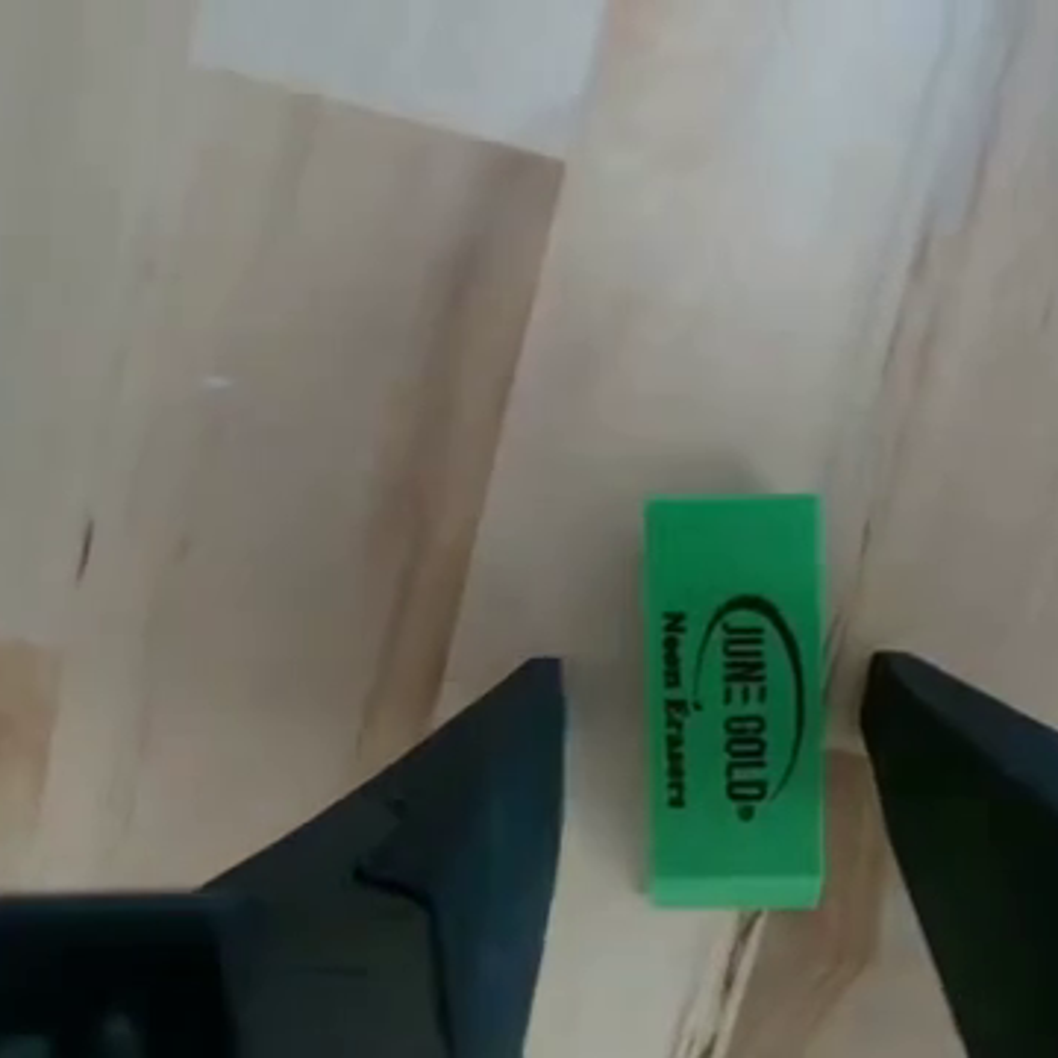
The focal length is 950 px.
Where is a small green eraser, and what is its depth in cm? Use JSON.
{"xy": [733, 697], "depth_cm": 9.5}
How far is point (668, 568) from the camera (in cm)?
9.4
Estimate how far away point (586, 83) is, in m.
0.095
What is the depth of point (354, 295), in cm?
9.8
